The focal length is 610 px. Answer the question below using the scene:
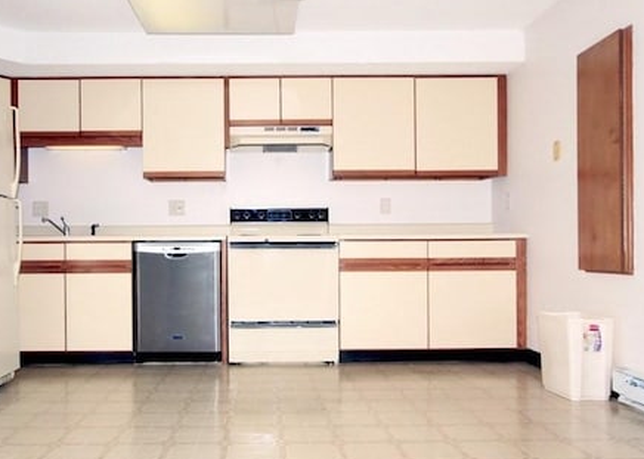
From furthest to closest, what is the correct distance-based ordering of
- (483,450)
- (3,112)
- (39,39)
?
(39,39)
(3,112)
(483,450)

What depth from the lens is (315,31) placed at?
4.18 metres

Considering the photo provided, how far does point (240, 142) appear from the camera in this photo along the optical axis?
178 inches

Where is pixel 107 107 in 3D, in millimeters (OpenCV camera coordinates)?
(-1569, -895, 4322)

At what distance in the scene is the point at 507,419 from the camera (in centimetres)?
291

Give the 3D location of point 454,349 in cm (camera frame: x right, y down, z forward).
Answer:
(90, 82, 427)

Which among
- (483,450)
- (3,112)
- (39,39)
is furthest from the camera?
(39,39)

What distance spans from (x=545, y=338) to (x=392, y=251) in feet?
3.82

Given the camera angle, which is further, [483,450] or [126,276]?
[126,276]

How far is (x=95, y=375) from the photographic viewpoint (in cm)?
379

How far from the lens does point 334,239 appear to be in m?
4.19

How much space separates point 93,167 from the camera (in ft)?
15.2

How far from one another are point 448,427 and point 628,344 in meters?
1.07

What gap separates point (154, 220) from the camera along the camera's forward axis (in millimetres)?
4663

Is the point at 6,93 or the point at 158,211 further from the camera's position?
the point at 158,211

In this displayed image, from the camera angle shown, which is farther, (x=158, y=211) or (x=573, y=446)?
(x=158, y=211)

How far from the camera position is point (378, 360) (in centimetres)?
427

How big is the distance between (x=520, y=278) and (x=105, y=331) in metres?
2.88

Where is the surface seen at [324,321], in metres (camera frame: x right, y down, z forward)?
(0.01, 0.63, 4.18)

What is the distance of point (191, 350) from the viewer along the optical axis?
4.11 meters

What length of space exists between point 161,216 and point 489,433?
9.72 ft

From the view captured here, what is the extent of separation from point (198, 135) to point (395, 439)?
2660mm

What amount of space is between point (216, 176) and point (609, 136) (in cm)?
257
